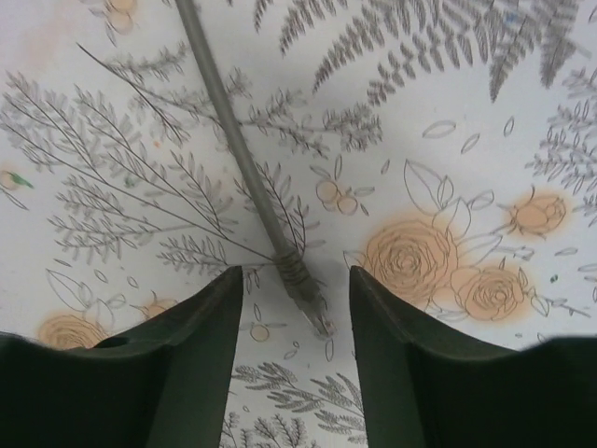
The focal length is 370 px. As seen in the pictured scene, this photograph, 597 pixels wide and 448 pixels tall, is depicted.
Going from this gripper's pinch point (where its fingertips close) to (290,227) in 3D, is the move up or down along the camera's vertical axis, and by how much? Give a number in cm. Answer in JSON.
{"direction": "up", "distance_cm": 1.9}

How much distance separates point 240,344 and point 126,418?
13.1cm

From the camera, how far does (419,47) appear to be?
13.2 cm

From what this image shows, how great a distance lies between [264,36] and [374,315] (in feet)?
0.349

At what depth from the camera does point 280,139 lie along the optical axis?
147mm

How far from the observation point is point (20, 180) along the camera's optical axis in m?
0.160

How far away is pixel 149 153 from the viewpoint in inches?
5.98

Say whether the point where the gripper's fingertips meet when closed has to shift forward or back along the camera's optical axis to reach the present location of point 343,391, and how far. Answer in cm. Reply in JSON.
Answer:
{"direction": "forward", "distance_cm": 3.6}

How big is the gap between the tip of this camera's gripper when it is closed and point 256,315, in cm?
3.8

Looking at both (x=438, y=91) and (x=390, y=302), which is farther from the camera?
(x=438, y=91)

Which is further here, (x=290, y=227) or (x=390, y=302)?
(x=290, y=227)

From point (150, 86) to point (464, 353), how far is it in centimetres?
14.1

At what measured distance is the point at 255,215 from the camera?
158 millimetres

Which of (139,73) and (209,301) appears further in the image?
(139,73)

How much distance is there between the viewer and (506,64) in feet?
0.435

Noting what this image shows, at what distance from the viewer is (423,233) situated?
6.12 inches

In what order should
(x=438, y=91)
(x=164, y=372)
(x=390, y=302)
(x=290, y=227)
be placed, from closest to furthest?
(x=164, y=372) → (x=390, y=302) → (x=438, y=91) → (x=290, y=227)

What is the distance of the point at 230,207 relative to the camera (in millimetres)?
157

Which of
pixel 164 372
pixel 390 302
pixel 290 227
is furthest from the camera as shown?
pixel 290 227

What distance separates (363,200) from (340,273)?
0.035 metres

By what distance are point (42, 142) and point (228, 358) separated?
124 mm

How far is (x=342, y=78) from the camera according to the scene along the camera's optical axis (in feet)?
0.452

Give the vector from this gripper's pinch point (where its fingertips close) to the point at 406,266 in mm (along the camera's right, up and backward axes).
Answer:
(49, 2, -12)

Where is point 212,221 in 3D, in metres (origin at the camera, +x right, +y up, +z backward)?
(-0.038, 0.003, -0.160)

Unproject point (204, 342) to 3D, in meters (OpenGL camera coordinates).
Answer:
(-0.022, -0.026, -0.084)

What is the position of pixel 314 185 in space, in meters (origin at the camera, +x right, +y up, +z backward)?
(0.007, 0.018, -0.152)

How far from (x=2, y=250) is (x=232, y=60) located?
14.2 centimetres
